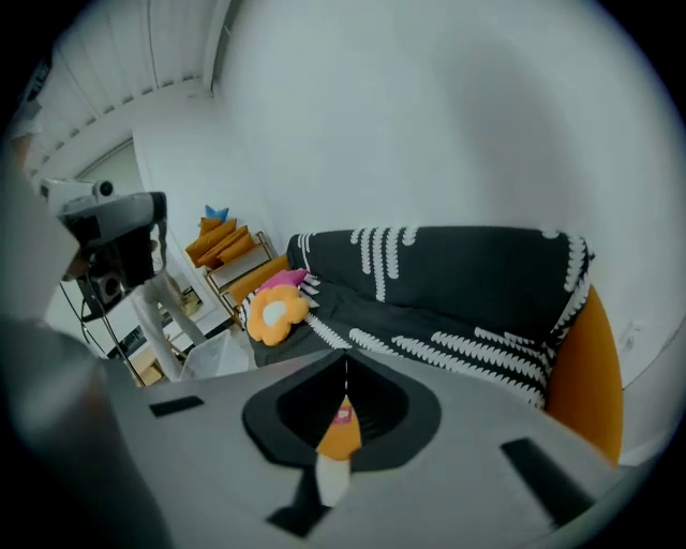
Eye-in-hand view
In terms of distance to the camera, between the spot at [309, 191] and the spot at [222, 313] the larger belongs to the spot at [222, 313].
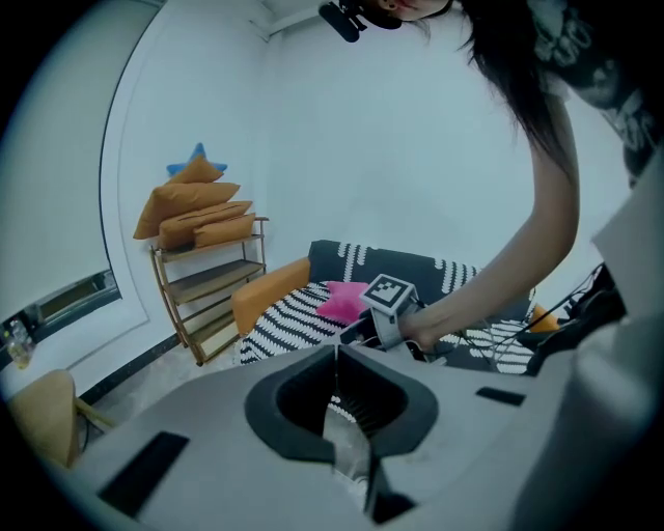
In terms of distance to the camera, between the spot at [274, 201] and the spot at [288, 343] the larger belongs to the spot at [274, 201].
